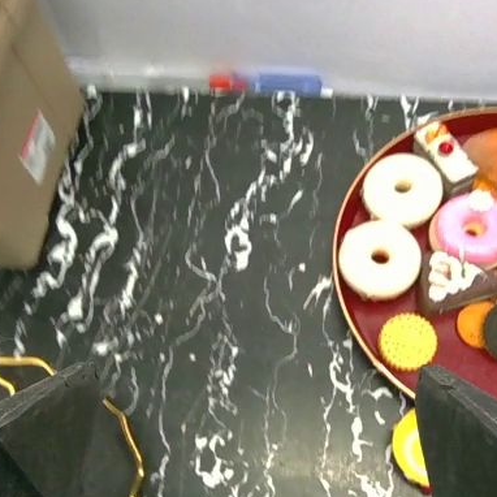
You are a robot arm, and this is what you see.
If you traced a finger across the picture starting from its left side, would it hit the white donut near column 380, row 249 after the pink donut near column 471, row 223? No.
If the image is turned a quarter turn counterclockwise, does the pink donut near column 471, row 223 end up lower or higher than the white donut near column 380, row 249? Higher.
